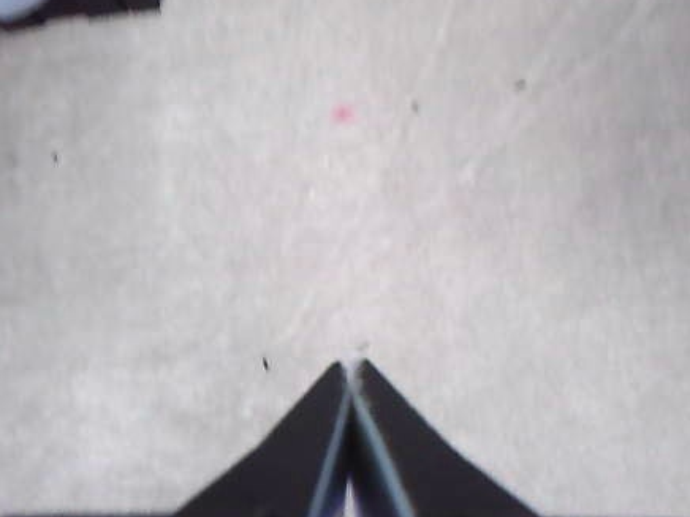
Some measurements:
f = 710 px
How far into the scene is the surface at (x=22, y=389), counting from the camera? A rough figure will do. Say it as you would aloud.
three hundred seventy-five millimetres

From where this photo was taken, how far away is the surface at (x=355, y=312)? A rough figure will do. Say it as you would aloud.
three hundred fifty-one millimetres

Not the pixel distance, the real one: how far is the surface at (x=435, y=111) from the surface at (x=258, y=181)? A rough figure will do. Say it as you would aloud.
ninety-eight millimetres

What distance is the surface at (x=62, y=415) from the camera at? A rough figure will do. Say it as you would aloud.
three hundred sixty-nine millimetres

